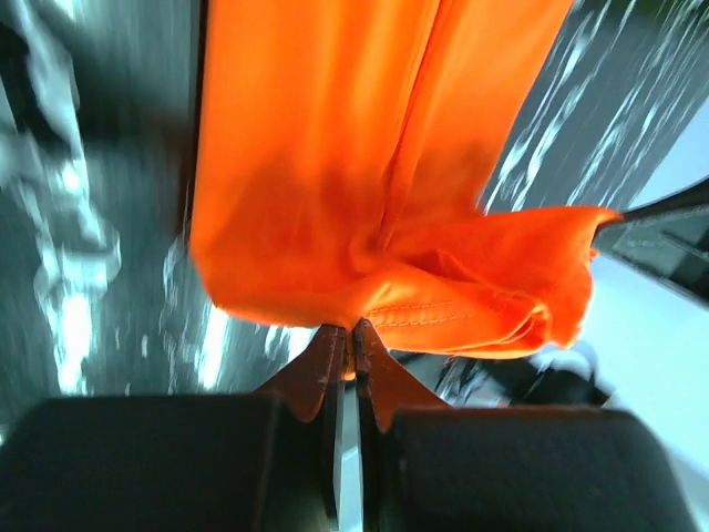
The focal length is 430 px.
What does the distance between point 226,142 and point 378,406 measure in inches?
4.95

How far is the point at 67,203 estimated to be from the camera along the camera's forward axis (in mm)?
143

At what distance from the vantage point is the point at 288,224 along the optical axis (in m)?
0.199

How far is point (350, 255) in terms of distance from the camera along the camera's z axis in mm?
217

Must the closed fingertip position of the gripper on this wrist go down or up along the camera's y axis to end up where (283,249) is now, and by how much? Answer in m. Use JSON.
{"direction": "up", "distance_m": 0.029}

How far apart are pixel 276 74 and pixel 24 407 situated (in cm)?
17.1

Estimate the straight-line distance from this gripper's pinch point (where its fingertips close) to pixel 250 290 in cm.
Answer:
5.6

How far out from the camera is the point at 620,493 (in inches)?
1.17

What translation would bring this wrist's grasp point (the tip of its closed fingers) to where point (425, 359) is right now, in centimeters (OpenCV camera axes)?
(7.5, 7.5, 30.4)

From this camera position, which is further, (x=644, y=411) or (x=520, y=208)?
(x=644, y=411)

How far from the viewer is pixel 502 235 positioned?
0.783 ft

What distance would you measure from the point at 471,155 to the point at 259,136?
0.146 m

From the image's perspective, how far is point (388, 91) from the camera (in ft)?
0.642

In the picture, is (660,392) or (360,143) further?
(660,392)

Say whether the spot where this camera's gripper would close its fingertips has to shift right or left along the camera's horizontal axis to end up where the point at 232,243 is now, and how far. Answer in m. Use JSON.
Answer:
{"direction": "left", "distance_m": 0.052}

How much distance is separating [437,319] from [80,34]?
15.6cm

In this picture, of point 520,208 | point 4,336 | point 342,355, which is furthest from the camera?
point 520,208

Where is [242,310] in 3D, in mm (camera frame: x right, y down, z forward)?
(-47, 17, 179)

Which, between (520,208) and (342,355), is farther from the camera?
(520,208)

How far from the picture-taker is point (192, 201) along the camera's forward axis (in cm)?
17.3

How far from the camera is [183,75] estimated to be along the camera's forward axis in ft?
0.470

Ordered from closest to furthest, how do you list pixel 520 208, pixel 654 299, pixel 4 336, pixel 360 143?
pixel 4 336
pixel 360 143
pixel 520 208
pixel 654 299

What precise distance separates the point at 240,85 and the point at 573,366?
0.528m

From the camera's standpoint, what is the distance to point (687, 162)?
2.072 ft

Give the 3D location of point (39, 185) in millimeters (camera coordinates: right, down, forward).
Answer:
(-100, -27, 135)

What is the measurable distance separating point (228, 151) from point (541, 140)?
26.5 cm

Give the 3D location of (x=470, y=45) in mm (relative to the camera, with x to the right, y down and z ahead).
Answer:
(56, -111, 212)
